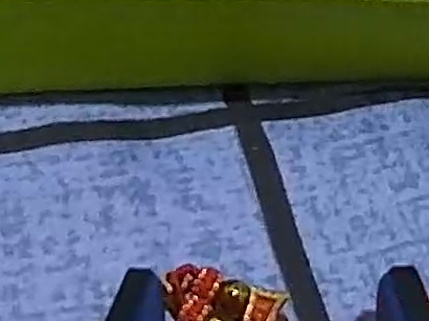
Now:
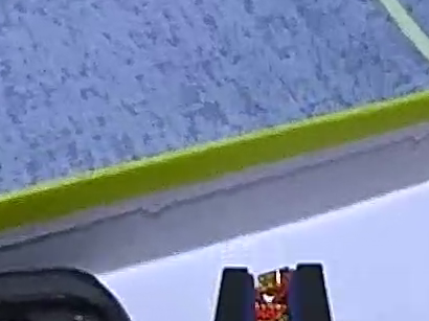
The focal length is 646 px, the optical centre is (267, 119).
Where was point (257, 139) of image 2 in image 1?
out of view
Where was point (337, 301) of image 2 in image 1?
out of view
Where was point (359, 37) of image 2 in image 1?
out of view
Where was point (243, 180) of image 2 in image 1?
out of view
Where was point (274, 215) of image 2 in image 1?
out of view
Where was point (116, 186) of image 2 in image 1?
out of view
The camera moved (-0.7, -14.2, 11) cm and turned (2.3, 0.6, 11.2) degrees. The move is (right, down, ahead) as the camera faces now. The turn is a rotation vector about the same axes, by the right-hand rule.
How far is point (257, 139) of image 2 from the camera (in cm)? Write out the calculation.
Same point in image 1: out of view, so can't triangulate
Depth ≈ 14.4 cm
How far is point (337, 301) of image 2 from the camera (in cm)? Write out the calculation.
Same point in image 1: out of view, so can't triangulate
Depth ≈ 15.0 cm
